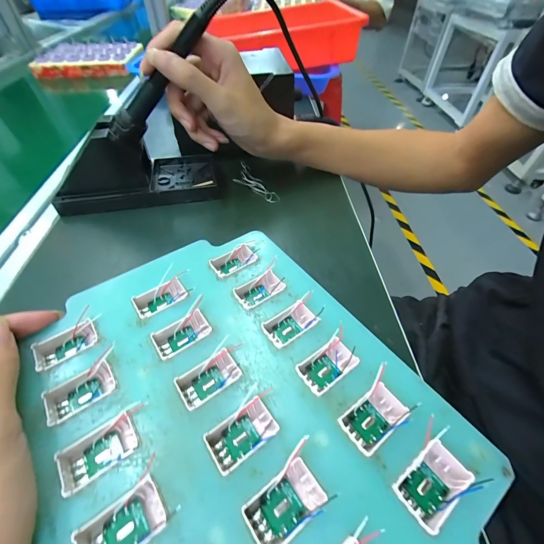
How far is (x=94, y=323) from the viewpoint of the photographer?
170mm

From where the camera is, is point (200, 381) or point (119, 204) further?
point (119, 204)

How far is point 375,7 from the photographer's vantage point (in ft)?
3.29

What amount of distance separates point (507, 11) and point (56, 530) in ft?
8.48

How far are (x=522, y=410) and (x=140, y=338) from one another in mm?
342

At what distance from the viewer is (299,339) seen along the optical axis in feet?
0.54

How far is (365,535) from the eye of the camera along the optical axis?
0.11 m

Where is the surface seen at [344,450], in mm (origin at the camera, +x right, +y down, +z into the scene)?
(32, 81, 128)

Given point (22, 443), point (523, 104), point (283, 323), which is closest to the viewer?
point (22, 443)

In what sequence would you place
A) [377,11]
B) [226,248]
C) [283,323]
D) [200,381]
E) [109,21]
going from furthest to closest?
1. [109,21]
2. [377,11]
3. [226,248]
4. [283,323]
5. [200,381]

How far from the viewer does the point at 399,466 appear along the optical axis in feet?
0.41

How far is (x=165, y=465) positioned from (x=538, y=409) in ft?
1.07

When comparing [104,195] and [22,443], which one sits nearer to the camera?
[22,443]

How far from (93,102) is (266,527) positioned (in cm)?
99.0

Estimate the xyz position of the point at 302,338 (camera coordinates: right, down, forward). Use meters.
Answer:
(0.018, 0.039, 0.165)

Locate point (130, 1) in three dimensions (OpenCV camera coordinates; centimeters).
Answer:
(-64.4, -123.0, 129.4)

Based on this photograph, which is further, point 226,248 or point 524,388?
point 524,388

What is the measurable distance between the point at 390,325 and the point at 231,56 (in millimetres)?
255

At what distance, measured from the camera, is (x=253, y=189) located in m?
0.31

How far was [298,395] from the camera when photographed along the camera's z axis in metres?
0.14

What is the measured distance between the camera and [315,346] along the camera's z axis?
16.3cm

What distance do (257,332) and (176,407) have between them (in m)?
0.06

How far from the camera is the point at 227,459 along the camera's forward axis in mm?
133
